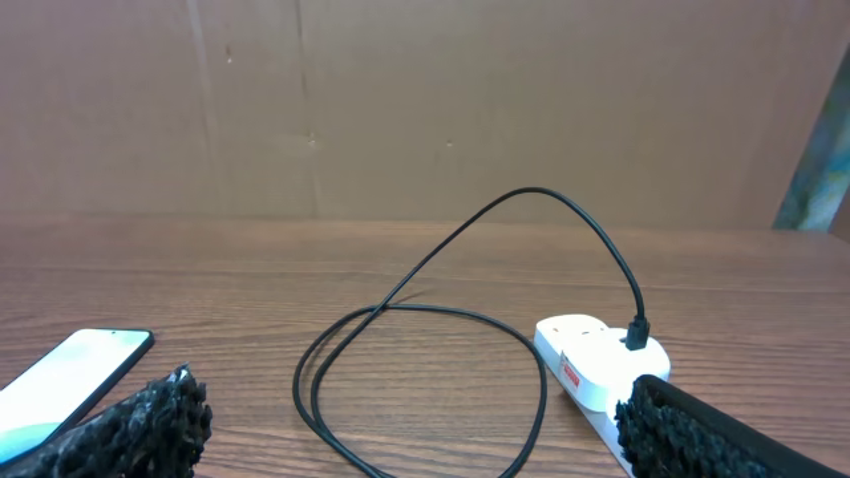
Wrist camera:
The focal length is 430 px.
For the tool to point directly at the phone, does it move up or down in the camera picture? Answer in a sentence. I'd say down.
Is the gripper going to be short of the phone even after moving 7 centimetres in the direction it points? Yes.
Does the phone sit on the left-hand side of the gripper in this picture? Yes.
